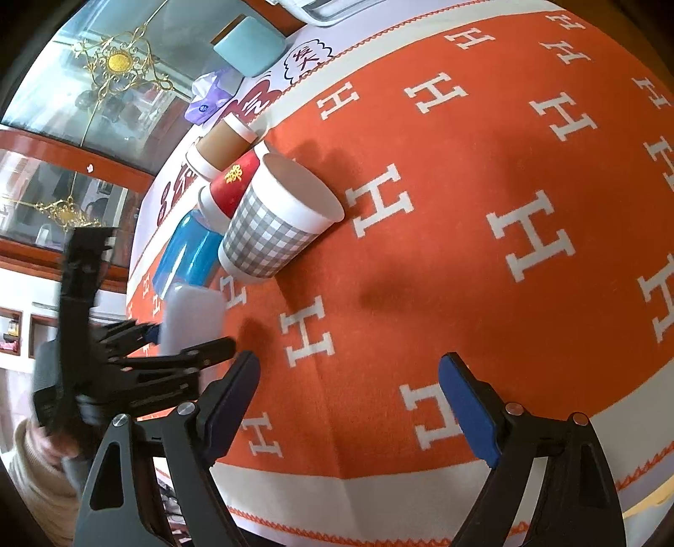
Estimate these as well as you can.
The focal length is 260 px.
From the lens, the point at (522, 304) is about 12.6 centimeters away.
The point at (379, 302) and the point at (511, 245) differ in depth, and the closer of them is the point at (511, 245).
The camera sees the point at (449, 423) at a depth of 13.6 centimeters.
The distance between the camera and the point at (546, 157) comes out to 12.2 centimeters.
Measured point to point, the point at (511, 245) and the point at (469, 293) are 4.1 centimeters apart.
